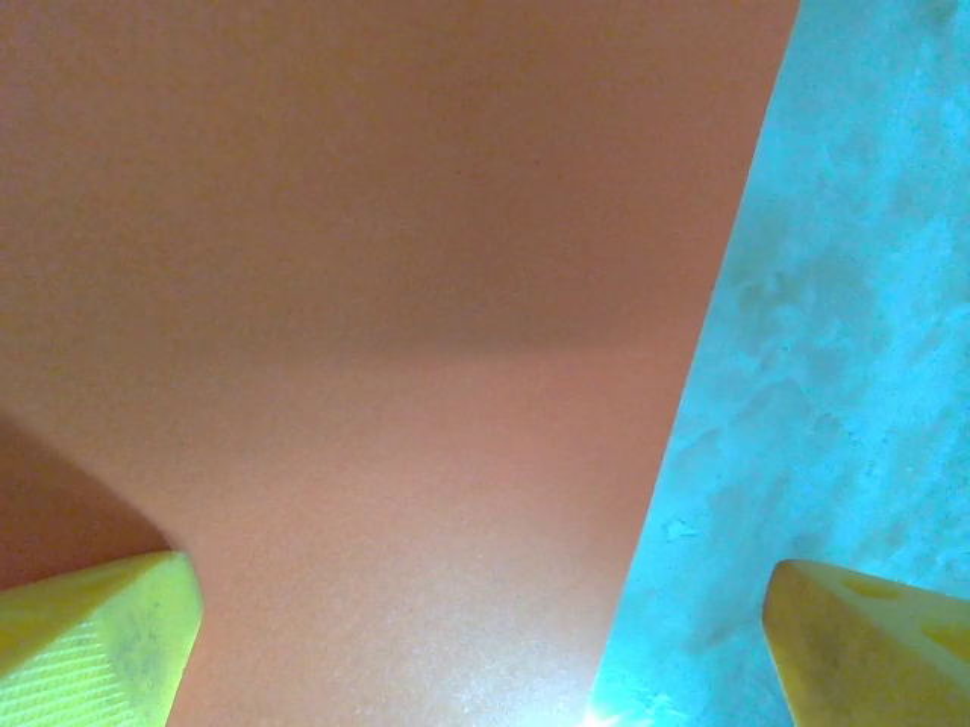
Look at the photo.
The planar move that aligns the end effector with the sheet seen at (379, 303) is 2 cm left and 4 cm up.
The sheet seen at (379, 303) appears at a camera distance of 10 cm.
